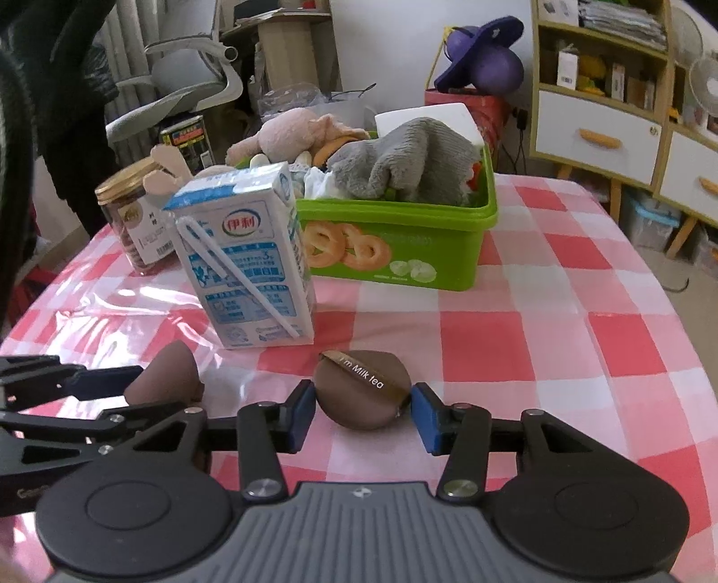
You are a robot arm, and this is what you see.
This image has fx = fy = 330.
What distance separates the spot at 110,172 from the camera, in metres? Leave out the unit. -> 0.703
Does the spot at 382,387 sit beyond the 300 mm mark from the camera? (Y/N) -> N
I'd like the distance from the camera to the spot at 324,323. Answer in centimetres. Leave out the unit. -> 21.9
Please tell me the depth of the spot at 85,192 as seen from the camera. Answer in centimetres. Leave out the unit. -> 66.8
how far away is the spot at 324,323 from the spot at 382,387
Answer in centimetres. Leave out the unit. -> 9.2
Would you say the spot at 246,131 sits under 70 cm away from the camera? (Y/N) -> N
